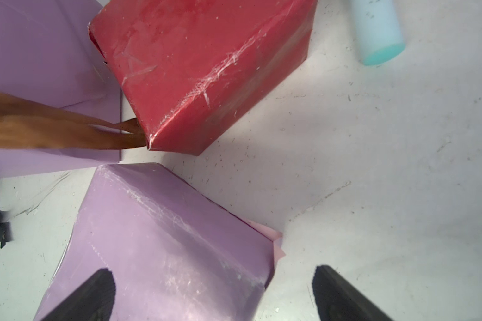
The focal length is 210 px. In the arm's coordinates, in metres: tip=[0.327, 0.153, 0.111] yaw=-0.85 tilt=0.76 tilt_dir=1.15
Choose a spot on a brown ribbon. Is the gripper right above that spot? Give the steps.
Brown ribbon: pixel (0, 120)
Going straight down, the gripper lands at: (225, 267)
Offset right in the picture ≈ -0.128 m
Offset up in the picture ≈ 0.076 m
Picture right, in the arm's axes = (cos(yaw), sin(yaw)) = (cos(-0.85), sin(-0.85)) = (0.660, -0.751)
Picture up, in the arm's axes = (-sin(yaw), cos(yaw)) = (0.751, 0.660)
Move = offset right × picture right + offset up × picture up = -0.128 × (0.660, -0.751) + 0.076 × (0.751, 0.660) = (-0.027, 0.146) m
New position = tip + move = (0.327, 0.153) + (-0.027, 0.146) = (0.300, 0.299) m
Length of the move = √((-0.027)² + 0.146²) = 0.148 m
Lined up (within 0.02 m)? 0.148 ≥ 0.02, so no
